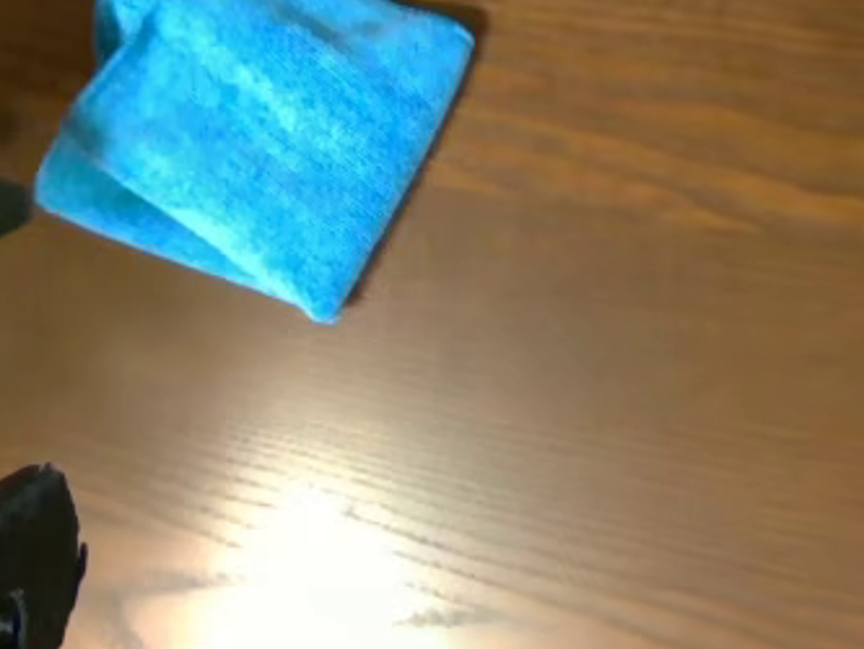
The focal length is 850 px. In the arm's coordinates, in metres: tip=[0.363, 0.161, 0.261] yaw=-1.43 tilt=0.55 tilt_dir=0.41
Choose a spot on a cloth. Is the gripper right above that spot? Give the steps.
Cloth: pixel (258, 110)
Spot straight below the gripper: (570, 362)
Offset right in the picture ≈ -0.128 m
Offset up in the picture ≈ 0.105 m
Picture right, in the arm's axes = (cos(yaw), sin(yaw)) = (cos(-1.43), sin(-1.43)) = (0.140, -0.990)
Picture up, in the arm's axes = (-sin(yaw), cos(yaw)) = (0.990, 0.140)
Move = offset right × picture right + offset up × picture up = -0.128 × (0.140, -0.990) + 0.105 × (0.990, 0.140) = (0.086, 0.141) m
Goal = tip + move = (0.363, 0.161) + (0.086, 0.141) = (0.449, 0.302) m
Distance to move = √(0.086² + 0.141²) = 0.165 m
Lined up (within 0.02 m)? 0.165 ≥ 0.02, so no
